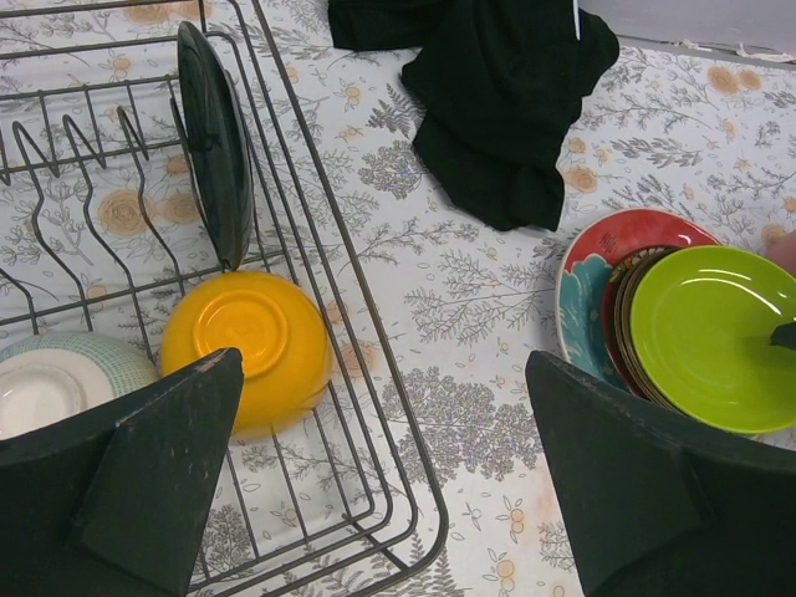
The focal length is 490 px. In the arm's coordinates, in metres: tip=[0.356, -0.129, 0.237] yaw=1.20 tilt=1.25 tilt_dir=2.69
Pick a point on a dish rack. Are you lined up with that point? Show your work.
Dish rack: at (316, 515)
Going straight down, the gripper lands at: (315, 434)
Gap right in the image ≈ 0.005 m
Gap up in the image ≈ -0.054 m
Image right, in the arm's axes = (cos(yaw), sin(yaw)) = (cos(1.20), sin(1.20)) = (0.362, 0.932)
Image up, in the arm's axes = (-sin(yaw), cos(yaw)) = (-0.932, 0.362)
Move = gap right × image right + gap up × image up = 0.005 × (0.362, 0.932) + (-0.054) × (-0.932, 0.362) = (0.052, -0.015) m
New position = tip + move = (0.356, -0.129) + (0.052, -0.015) = (0.408, -0.144) m
Length of the move = √(0.052² + (-0.015)²) = 0.054 m
Lined up (within 0.02 m)? 0.054 ≥ 0.02, so no
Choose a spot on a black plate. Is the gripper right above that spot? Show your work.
Black plate: at (214, 123)
Going straight down, the gripper lands at: (315, 434)
Gap right in the image ≈ -0.075 m
Gap up in the image ≈ 0.144 m
Image right, in the arm's axes = (cos(yaw), sin(yaw)) = (cos(1.20), sin(1.20)) = (0.362, 0.932)
Image up, in the arm's axes = (-sin(yaw), cos(yaw)) = (-0.932, 0.362)
Move = gap right × image right + gap up × image up = -0.075 × (0.362, 0.932) + 0.144 × (-0.932, 0.362) = (-0.161, -0.018) m
New position = tip + move = (0.356, -0.129) + (-0.161, -0.018) = (0.195, -0.147) m
Length of the move = √((-0.161)² + (-0.018)²) = 0.162 m
Lined up (within 0.02 m)? 0.162 ≥ 0.02, so no
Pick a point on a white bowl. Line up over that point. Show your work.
White bowl: at (56, 373)
Going straight down, the gripper lands at: (315, 434)
Gap right in the image ≈ -0.144 m
Gap up in the image ≈ 0.018 m
Image right, in the arm's axes = (cos(yaw), sin(yaw)) = (cos(1.20), sin(1.20)) = (0.362, 0.932)
Image up, in the arm's axes = (-sin(yaw), cos(yaw)) = (-0.932, 0.362)
Move = gap right × image right + gap up × image up = -0.144 × (0.362, 0.932) + 0.018 × (-0.932, 0.362) = (-0.069, -0.128) m
New position = tip + move = (0.356, -0.129) + (-0.069, -0.128) = (0.287, -0.257) m
Length of the move = √((-0.069)² + (-0.128)²) = 0.145 m
Lined up before the move (within 0.02 m)? 0.145 ≥ 0.02, so no
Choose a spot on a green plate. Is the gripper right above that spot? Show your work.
Green plate: at (709, 304)
Going straight down, the gripper lands at: (315, 434)
Gap right in the image ≈ 0.312 m
Gap up in the image ≈ 0.107 m
Image right, in the arm's axes = (cos(yaw), sin(yaw)) = (cos(1.20), sin(1.20)) = (0.362, 0.932)
Image up, in the arm's axes = (-sin(yaw), cos(yaw)) = (-0.932, 0.362)
Move = gap right × image right + gap up × image up = 0.312 × (0.362, 0.932) + 0.107 × (-0.932, 0.362) = (0.013, 0.330) m
New position = tip + move = (0.356, -0.129) + (0.013, 0.330) = (0.369, 0.201) m
Length of the move = √(0.013² + 0.330²) = 0.330 m
Lined up (within 0.02 m)? 0.330 ≥ 0.02, so no
